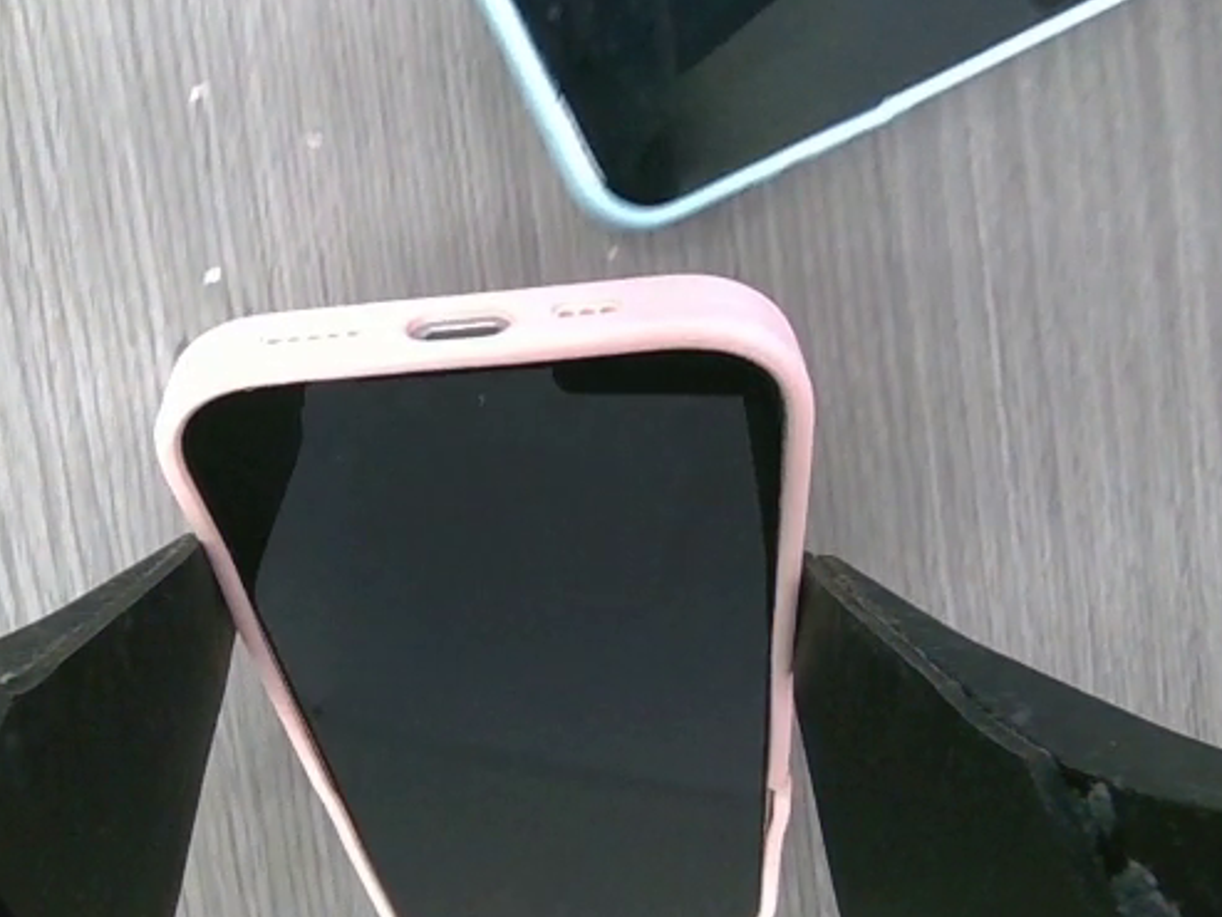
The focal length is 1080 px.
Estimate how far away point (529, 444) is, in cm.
11.8
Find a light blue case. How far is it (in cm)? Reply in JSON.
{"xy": [630, 216], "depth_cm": 20.5}
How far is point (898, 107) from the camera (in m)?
0.21
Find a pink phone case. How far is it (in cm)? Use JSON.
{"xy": [653, 311], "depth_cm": 11.2}
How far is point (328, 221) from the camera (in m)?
0.21
